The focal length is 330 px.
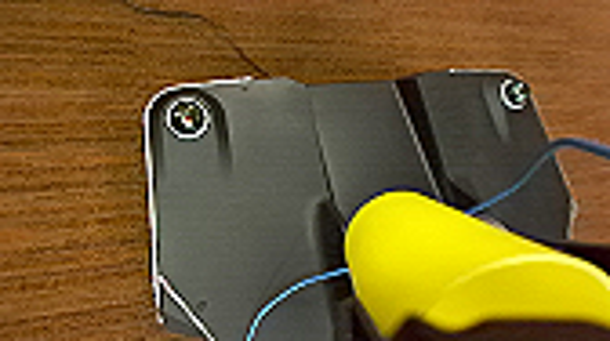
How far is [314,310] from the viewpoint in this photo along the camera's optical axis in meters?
0.397

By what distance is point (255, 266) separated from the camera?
0.399m

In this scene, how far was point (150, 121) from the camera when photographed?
42.3 centimetres

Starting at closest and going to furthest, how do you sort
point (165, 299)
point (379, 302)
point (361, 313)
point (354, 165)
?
point (361, 313) → point (379, 302) → point (165, 299) → point (354, 165)

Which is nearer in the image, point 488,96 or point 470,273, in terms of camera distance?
point 470,273

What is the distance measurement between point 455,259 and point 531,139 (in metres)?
0.535

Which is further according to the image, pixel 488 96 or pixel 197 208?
pixel 488 96

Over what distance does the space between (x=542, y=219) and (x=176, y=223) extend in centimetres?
55.8

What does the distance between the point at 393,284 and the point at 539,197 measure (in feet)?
1.691

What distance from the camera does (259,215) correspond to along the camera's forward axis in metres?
0.417

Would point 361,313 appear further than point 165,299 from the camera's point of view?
No

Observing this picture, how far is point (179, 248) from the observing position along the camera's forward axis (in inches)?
15.35

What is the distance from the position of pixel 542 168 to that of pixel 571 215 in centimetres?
9.1

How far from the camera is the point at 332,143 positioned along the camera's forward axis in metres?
0.505

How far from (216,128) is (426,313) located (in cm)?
36.3

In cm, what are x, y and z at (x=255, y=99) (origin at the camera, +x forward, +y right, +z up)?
(46.1, -6.8, 9.9)

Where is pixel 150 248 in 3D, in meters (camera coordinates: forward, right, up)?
(0.415, -0.194, -0.098)

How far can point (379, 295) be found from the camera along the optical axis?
0.526ft

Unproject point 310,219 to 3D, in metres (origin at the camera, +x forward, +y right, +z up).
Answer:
(0.427, 0.007, -0.063)

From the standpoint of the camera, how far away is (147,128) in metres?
0.421

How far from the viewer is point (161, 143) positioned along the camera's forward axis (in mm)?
416

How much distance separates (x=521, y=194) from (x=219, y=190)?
473mm

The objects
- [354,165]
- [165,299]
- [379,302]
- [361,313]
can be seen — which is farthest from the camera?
[354,165]
